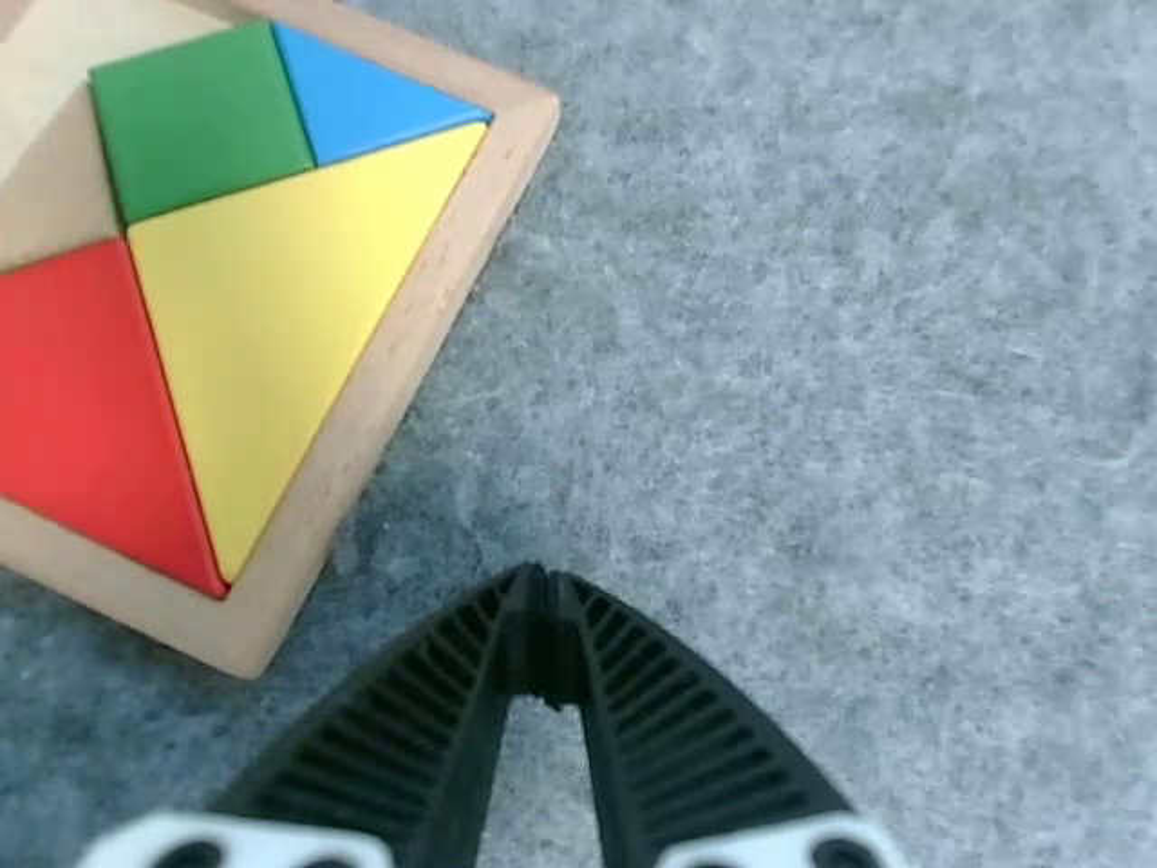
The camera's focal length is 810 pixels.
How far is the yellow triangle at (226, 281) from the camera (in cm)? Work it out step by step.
Actual span ≈ 4.7 cm
Opposite edges: (131, 228), (358, 354)
Span in the image = √((358 - 131)² + (354 - 228)²) = 260 px
Distance = focal length × actual span / span in the image = 810 × 4.7 / 260 = 14.6 cm
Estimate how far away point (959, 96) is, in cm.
17.1
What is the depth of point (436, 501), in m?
0.14
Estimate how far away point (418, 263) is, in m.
0.15
